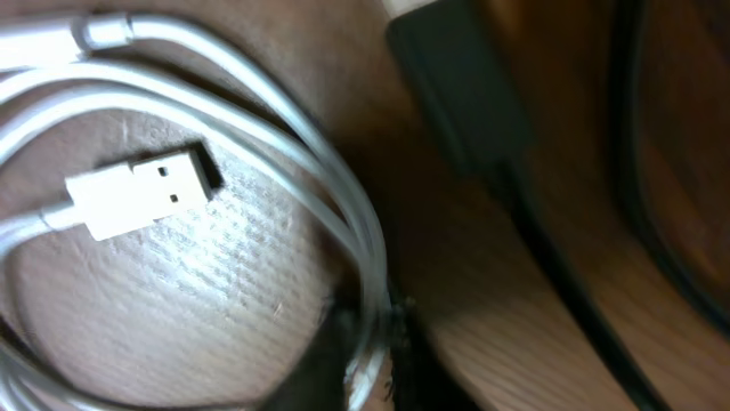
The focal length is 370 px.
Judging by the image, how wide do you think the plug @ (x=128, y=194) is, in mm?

About 14 millimeters.

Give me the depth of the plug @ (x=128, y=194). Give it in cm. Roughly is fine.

About 8 centimeters.

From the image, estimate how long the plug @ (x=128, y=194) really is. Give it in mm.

About 31 millimeters.

